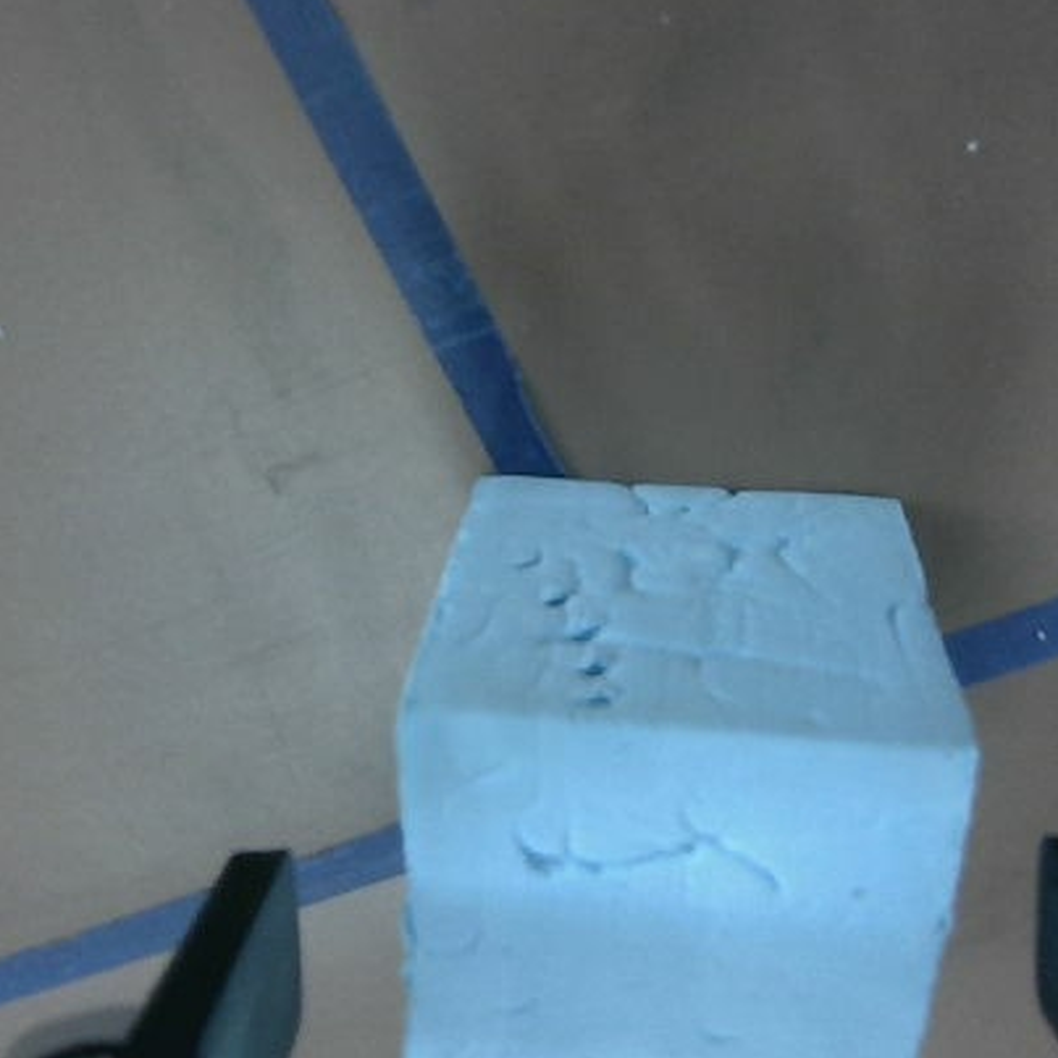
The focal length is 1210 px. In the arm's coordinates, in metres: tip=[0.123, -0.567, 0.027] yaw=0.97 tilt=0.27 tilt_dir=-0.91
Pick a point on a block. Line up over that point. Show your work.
Block: pixel (683, 733)
Spot straight below the gripper: (662, 878)
Offset right in the picture ≈ 0.002 m
Offset up in the picture ≈ 0.039 m
Picture right, in the arm's axes = (cos(yaw), sin(yaw)) = (cos(0.97), sin(0.97)) = (0.565, 0.825)
Picture up, in the arm's axes = (-sin(yaw), cos(yaw)) = (-0.825, 0.565)
Move = offset right * picture right + offset up * picture up = 0.002 * (0.565, 0.825) + 0.039 * (-0.825, 0.565) = (-0.031, 0.024) m
Goal = tip + move = (0.123, -0.567) + (-0.031, 0.024) = (0.092, -0.543) m
Distance to move = sqrt((-0.031)^2 + 0.024^2) = 0.039 m
Lined up already (within 0.02 m)? 0.039 >= 0.02, so no
